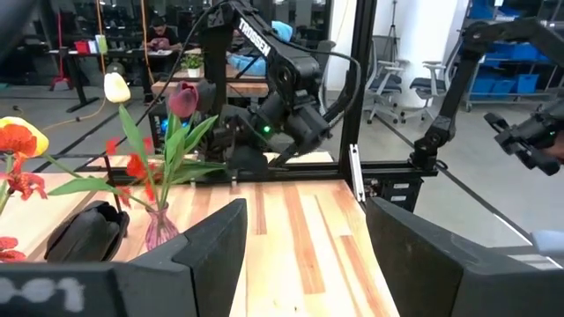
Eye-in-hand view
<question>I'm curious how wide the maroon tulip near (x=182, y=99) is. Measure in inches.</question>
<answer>1.3 in or so.</answer>
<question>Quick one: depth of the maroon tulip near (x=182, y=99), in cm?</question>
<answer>That's 38.2 cm.</answer>
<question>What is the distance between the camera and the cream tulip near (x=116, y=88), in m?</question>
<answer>About 0.439 m from the camera.</answer>
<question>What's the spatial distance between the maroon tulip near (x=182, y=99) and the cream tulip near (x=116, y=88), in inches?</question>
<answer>About 5.5 in apart.</answer>
